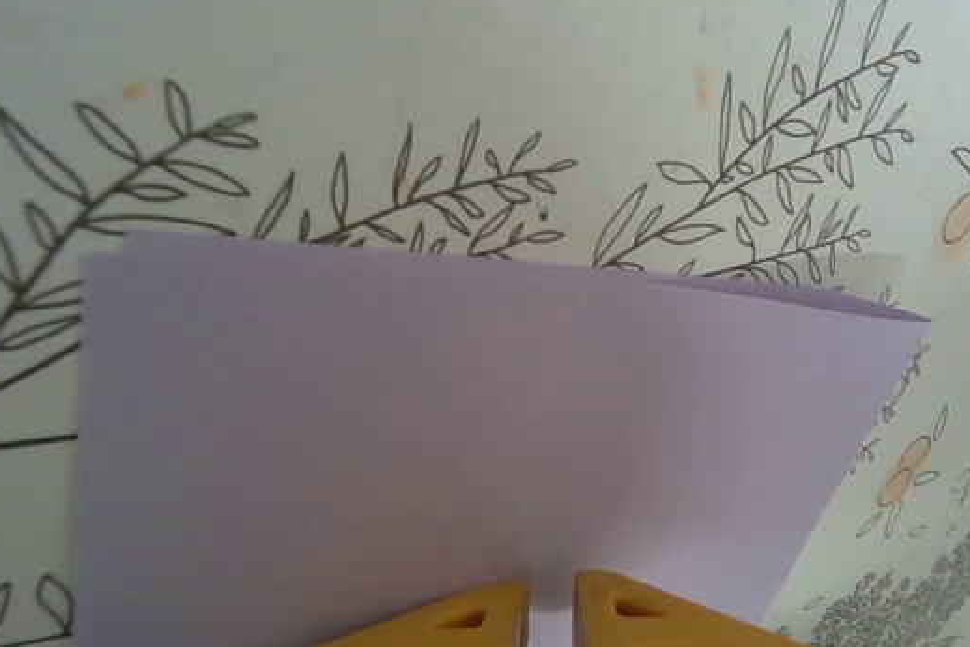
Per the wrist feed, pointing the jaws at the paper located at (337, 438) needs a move up.
